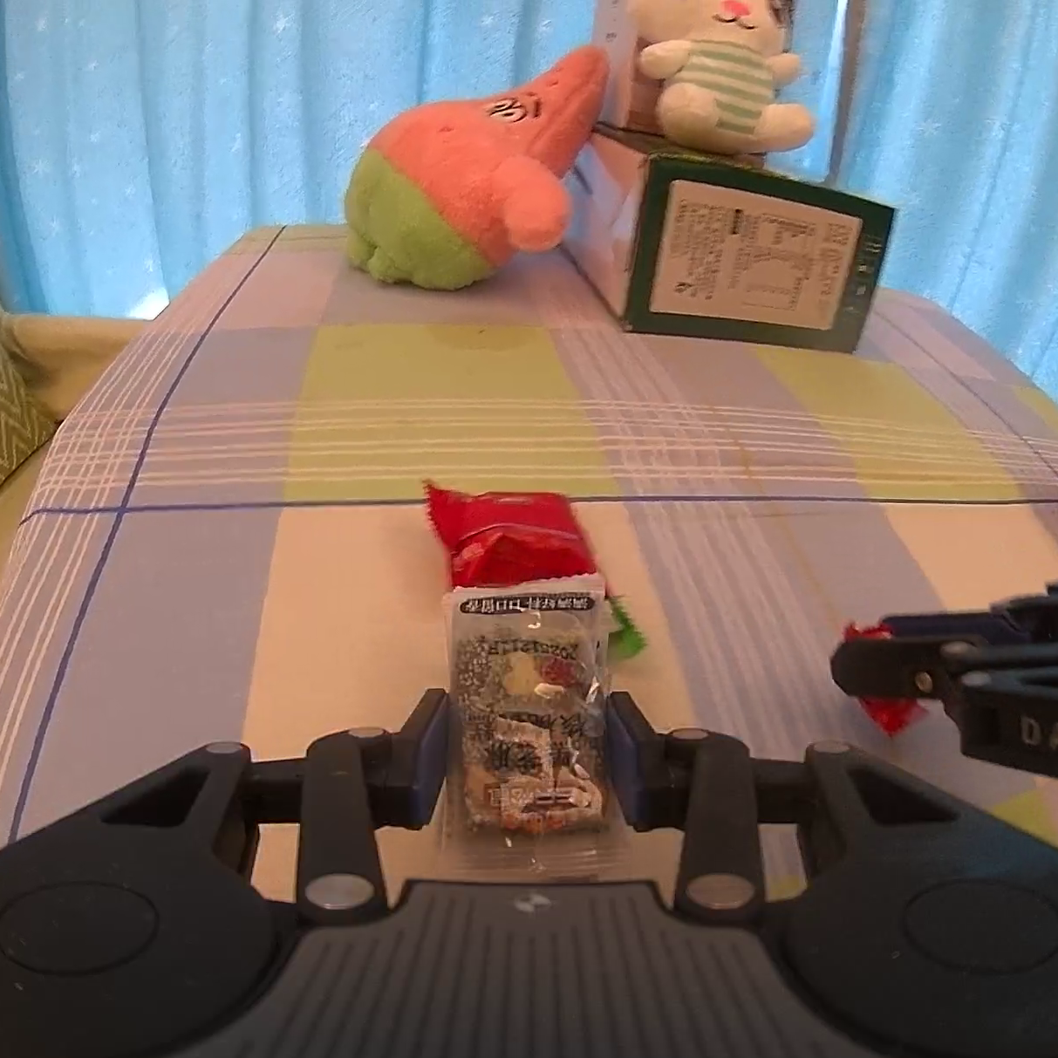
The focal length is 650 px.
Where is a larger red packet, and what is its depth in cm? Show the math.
Pixel: (509, 537)
Opposite edges: (435, 536), (583, 533)
Size in pixels = sqrt((583 - 435)^2 + (536 - 533)^2) = 148 px
True size ≈ 5.4 cm
Distance from the camera = focal length * true size / size in pixels = 650 * 5.4 / 148 = 23.7 cm
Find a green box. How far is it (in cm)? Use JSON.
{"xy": [757, 256], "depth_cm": 39.7}
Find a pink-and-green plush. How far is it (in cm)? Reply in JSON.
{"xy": [479, 197], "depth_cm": 38.9}
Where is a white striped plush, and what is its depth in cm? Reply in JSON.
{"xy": [722, 79], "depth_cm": 33.3}
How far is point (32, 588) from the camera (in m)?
0.213
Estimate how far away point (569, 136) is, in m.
0.431
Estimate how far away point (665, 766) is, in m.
0.102
